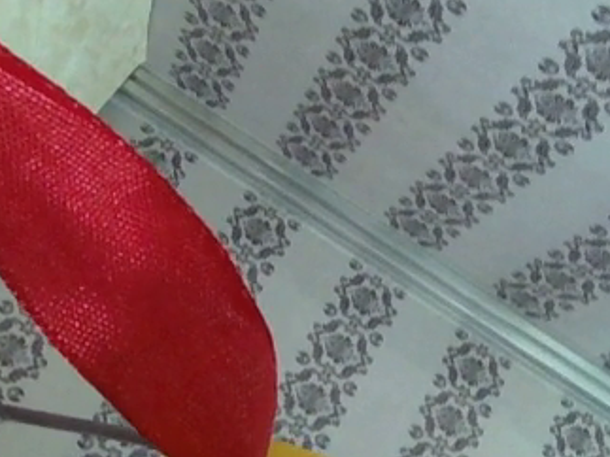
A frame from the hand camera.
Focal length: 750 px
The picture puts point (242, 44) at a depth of 677mm.
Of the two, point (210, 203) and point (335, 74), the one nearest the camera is point (335, 74).
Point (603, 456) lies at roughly 813mm from the camera.
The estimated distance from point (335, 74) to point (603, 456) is 499mm.
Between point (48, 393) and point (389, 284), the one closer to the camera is point (48, 393).
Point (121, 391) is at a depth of 79mm.
